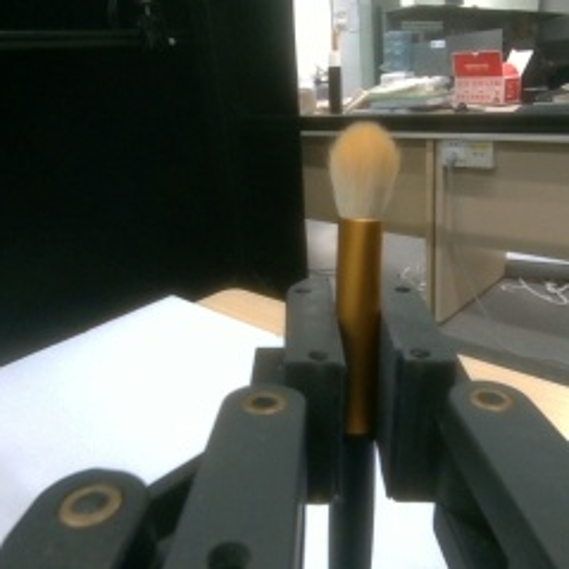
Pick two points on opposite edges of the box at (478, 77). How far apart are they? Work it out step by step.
True size ≈ 20.8 cm
Opposite edges: (455, 77), (520, 77)
Size in pixels = 520 - 455 = 65 px
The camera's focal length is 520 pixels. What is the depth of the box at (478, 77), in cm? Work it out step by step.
Distance from the camera = focal length * true size / size in pixels = 520 * 20.8 / 65 = 166.4 cm
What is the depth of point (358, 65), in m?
3.718
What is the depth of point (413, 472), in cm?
8.1
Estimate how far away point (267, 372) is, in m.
0.086
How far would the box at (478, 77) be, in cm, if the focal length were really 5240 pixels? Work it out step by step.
Distance from the camera = focal length * true size / size in pixels = 5240 * 20.8 / 65 = 1676.8 cm
